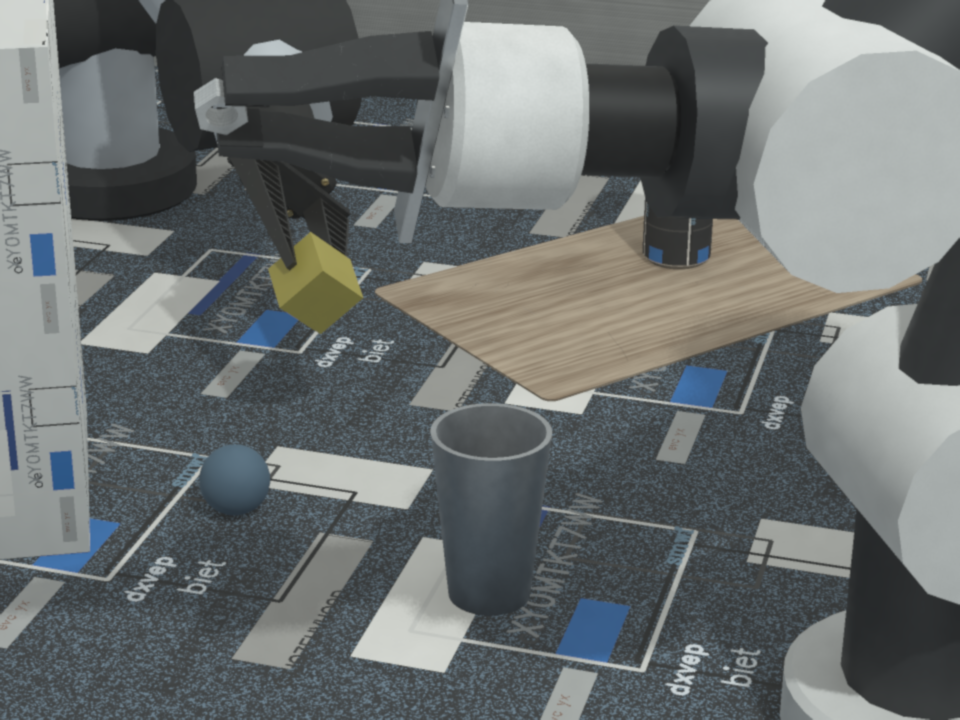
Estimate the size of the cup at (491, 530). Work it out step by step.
Actual span ≈ 11.8 cm
Endpoints: (491, 403), (491, 615)
Apparent span = 615 − 403 = 212 px
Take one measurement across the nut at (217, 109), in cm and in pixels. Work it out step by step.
Actual span ≈ 2.2 cm
Endpoints: (203, 87), (231, 131)
Apparent span = √((231 − 203)² + (131 − 87)²) = 52 px
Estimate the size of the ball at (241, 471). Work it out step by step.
Actual span ≈ 4.2 cm
Endpoints: (209, 504), (259, 454)
Apparent span = √((259 − 209)² + (504 − 454)²) = 71 px
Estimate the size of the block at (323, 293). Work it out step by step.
Actual span ≈ 4.3 cm
Endpoints: (297, 263), (342, 315)
Apparent span = √((342 − 297)² + (315 − 263)²) = 69 px
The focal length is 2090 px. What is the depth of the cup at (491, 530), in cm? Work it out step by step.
Depth = focal length × actual span ÷ apparent span = 2090 × 11.8 ÷ 212 = 116.3 cm
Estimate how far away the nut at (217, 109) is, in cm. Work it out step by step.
Depth = focal length × actual span ÷ apparent span = 2090 × 2.2 ÷ 52 = 88.4 cm
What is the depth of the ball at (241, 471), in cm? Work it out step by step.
Depth = focal length × actual span ÷ apparent span = 2090 × 4.2 ÷ 71 = 123.6 cm
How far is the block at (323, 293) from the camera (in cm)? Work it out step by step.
Depth = focal length × actual span ÷ apparent span = 2090 × 4.3 ÷ 69 = 130.2 cm
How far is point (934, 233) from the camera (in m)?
0.867
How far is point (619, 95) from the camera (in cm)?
85.3
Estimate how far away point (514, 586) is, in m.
1.162
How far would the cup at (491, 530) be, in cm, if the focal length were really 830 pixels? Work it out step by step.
Depth = focal length × actual span ÷ apparent span = 830 × 11.8 ÷ 212 = 46.2 cm
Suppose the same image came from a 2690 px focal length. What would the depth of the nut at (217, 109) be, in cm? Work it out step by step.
Depth = focal length × actual span ÷ apparent span = 2690 × 2.2 ÷ 52 = 113.8 cm
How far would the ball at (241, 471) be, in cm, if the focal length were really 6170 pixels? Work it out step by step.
Depth = focal length × actual span ÷ apparent span = 6170 × 4.2 ÷ 71 = 365.0 cm
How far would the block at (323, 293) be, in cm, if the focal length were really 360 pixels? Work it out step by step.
Depth = focal length × actual span ÷ apparent span = 360 × 4.3 ÷ 69 = 22.4 cm
